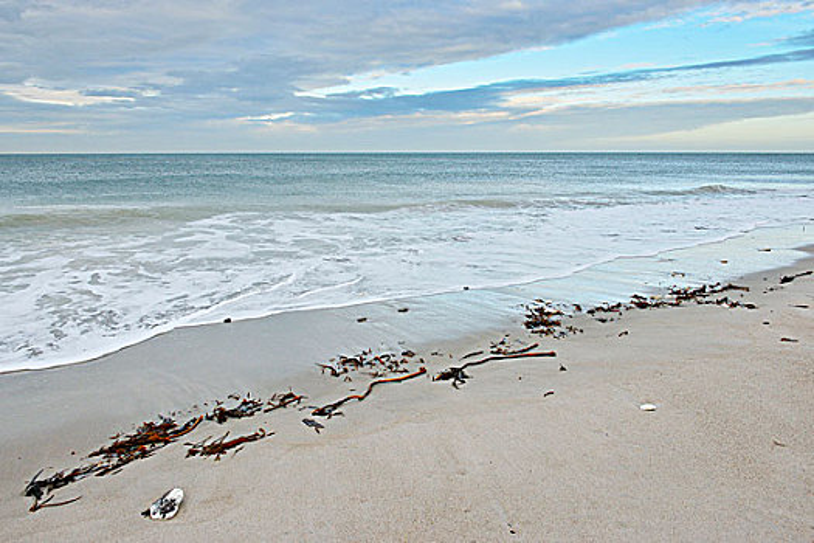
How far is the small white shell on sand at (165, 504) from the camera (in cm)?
243.2
